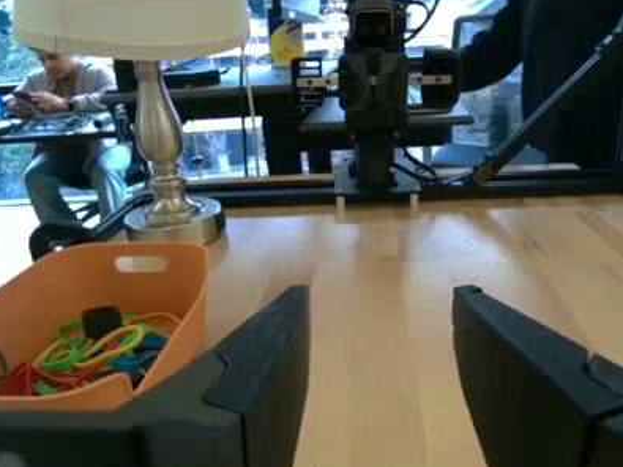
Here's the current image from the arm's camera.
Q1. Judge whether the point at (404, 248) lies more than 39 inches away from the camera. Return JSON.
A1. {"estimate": false}

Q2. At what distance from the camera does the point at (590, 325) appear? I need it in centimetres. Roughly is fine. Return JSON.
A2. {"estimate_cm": 42}

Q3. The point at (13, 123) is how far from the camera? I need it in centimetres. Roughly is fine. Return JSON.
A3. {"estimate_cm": 253}

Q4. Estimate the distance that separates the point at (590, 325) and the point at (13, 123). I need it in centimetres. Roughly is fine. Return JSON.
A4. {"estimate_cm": 278}

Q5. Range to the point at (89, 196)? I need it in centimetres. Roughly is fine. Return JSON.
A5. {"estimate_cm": 317}

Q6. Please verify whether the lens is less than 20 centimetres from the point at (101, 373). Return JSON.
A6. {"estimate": false}

